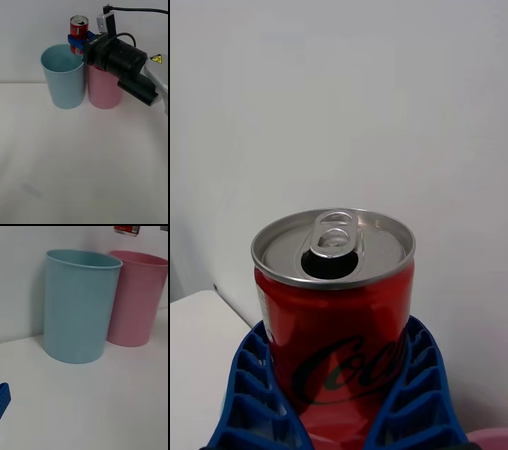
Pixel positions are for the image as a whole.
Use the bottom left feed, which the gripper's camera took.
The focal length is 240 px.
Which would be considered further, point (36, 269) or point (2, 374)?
point (36, 269)

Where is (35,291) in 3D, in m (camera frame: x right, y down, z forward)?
(-0.112, -0.110, 0.559)

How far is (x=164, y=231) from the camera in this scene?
68.5cm

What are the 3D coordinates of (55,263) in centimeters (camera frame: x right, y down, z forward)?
(-5.2, -13.7, 43.3)

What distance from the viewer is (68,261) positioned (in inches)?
21.94

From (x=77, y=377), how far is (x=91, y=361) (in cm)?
6.6

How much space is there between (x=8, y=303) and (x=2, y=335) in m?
0.07

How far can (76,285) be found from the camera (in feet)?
1.42

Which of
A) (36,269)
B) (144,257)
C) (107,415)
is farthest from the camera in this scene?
(144,257)

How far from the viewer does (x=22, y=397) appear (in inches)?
16.09

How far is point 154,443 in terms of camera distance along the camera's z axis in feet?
1.14

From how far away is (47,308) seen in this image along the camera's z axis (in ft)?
1.61

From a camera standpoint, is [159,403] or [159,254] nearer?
[159,403]

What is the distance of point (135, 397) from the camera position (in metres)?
0.43

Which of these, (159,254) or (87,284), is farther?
(159,254)

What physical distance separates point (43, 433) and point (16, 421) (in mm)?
47

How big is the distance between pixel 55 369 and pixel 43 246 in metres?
0.27

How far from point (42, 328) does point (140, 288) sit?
263mm

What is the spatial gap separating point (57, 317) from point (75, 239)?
0.21 m

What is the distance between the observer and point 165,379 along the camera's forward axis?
0.48m

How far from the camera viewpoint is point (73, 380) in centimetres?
46.0

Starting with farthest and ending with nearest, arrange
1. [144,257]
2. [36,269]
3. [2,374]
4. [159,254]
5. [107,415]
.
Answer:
[159,254], [144,257], [36,269], [2,374], [107,415]

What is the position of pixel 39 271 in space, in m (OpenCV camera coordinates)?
(-0.101, -0.152, 0.540)
